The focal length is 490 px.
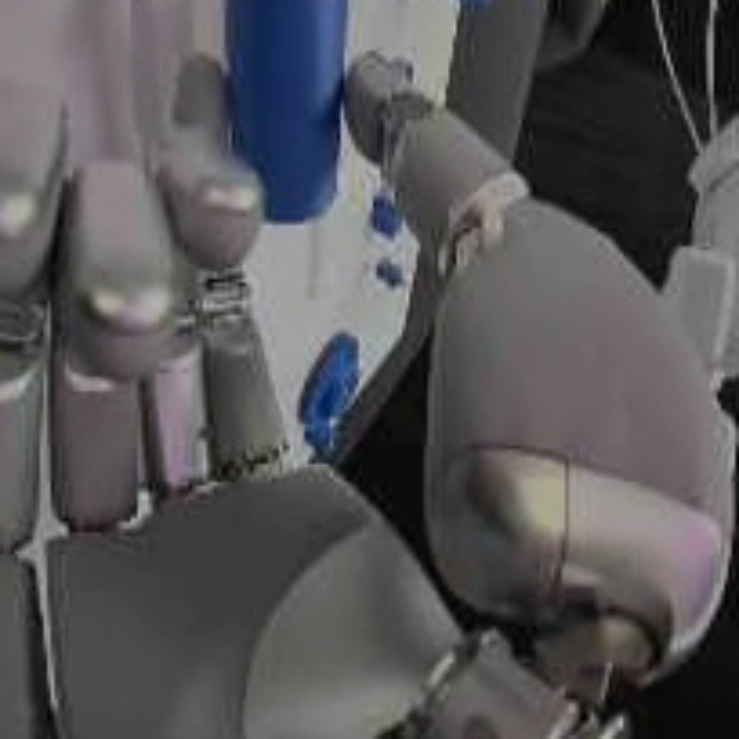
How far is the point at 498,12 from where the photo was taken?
0.393 metres

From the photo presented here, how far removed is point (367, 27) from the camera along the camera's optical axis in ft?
0.665

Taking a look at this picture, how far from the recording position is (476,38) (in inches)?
14.42

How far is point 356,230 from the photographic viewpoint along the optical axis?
0.955 feet

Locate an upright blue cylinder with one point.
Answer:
(280,67)

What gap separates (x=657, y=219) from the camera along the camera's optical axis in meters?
1.670

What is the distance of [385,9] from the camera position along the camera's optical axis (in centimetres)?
21.0

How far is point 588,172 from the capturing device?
5.598ft

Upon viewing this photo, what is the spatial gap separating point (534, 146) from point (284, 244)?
5.644 ft

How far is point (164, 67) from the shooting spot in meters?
0.123

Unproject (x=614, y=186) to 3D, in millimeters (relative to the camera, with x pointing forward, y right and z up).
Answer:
(1700, 950, 501)

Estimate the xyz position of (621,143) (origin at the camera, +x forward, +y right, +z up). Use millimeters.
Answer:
(1870, 1111, 705)
